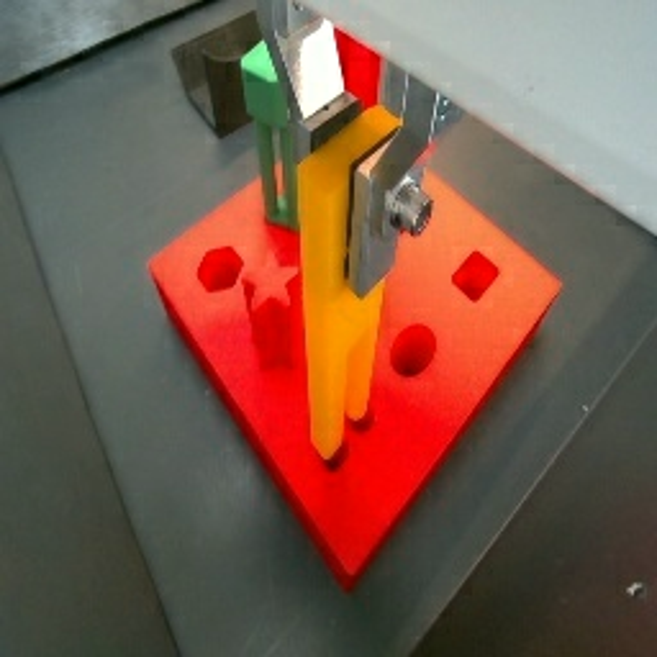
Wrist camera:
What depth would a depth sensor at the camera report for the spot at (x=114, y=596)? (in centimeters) 24
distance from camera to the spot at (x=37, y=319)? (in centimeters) 33
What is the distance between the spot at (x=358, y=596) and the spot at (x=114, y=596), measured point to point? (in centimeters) 15
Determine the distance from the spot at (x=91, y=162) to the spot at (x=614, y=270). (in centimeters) 55
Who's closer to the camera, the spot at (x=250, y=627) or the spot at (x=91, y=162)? spot at (x=250, y=627)
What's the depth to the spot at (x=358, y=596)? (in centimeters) 26
